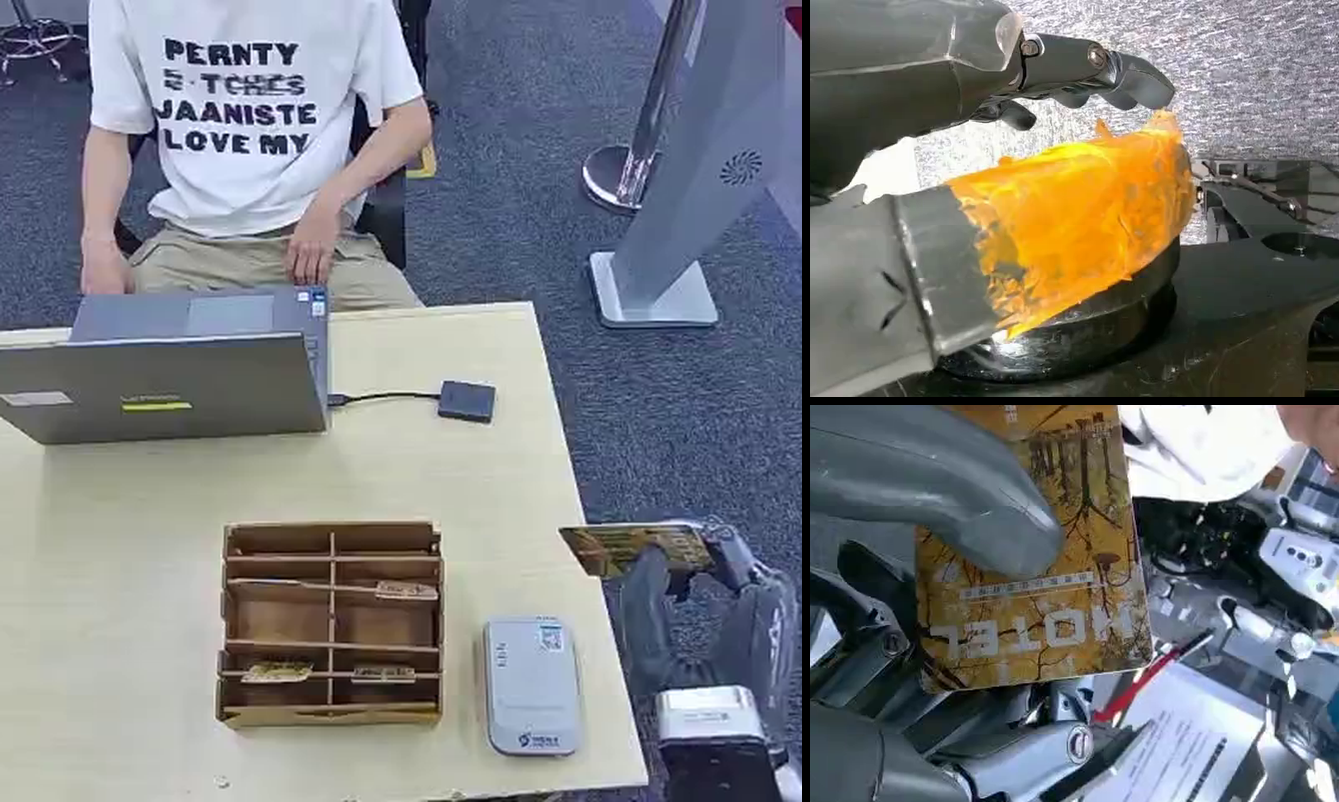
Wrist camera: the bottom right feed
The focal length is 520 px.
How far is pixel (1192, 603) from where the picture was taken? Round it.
The range from the camera to pixel (1192, 603) is 2.2 m.
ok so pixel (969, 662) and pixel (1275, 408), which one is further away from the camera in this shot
Depth comparison of pixel (969, 662) and pixel (1275, 408): the farther is pixel (1275, 408).
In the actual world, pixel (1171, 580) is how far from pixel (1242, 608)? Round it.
The actual distance between pixel (1171, 580) and pixel (1242, 608) is close to 0.3 m.
